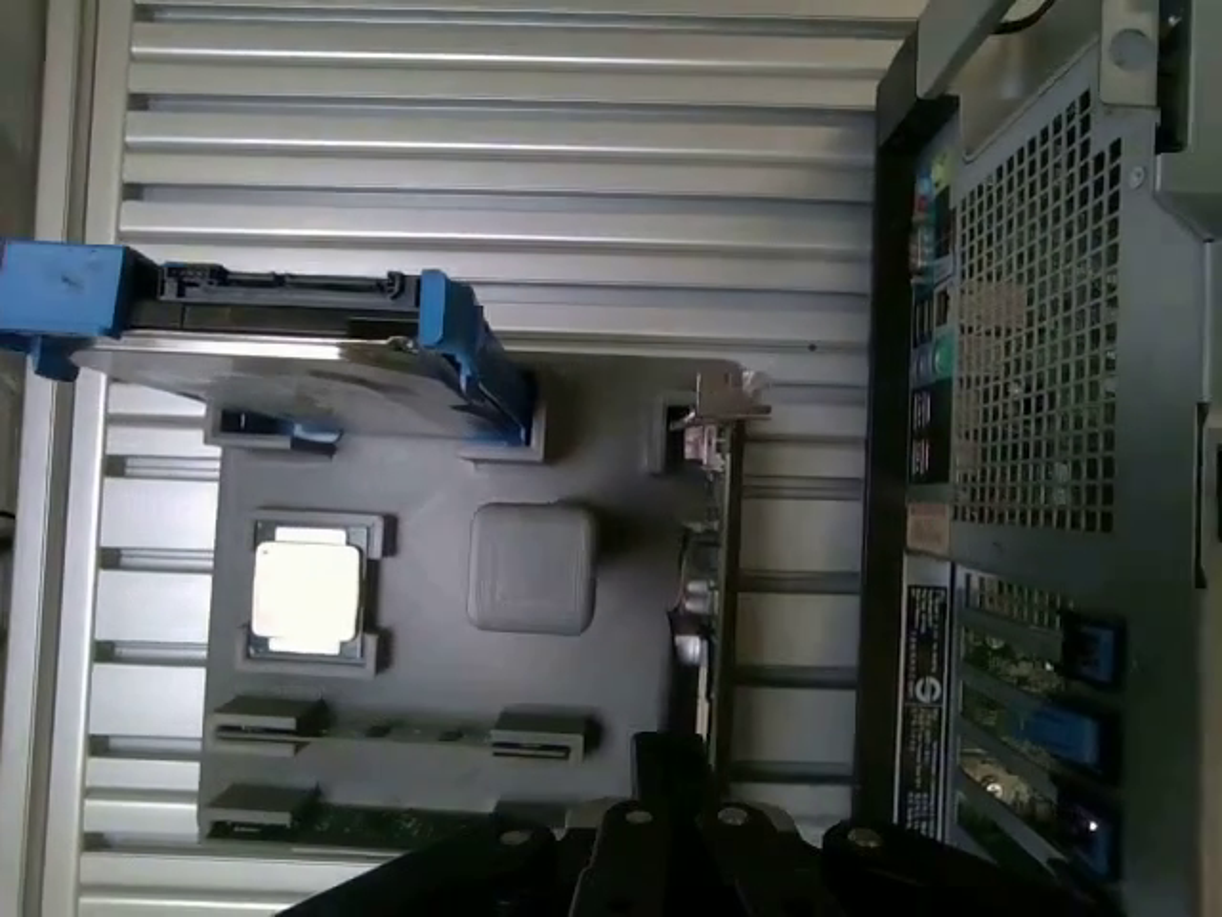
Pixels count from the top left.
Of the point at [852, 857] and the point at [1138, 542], the point at [852, 857] is higher.
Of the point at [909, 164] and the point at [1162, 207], the point at [1162, 207] is higher.
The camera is 316 millimetres above the table.
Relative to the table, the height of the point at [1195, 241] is 168 millimetres.
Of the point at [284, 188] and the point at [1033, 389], the point at [1033, 389] is higher.
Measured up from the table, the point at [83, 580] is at 0 millimetres.
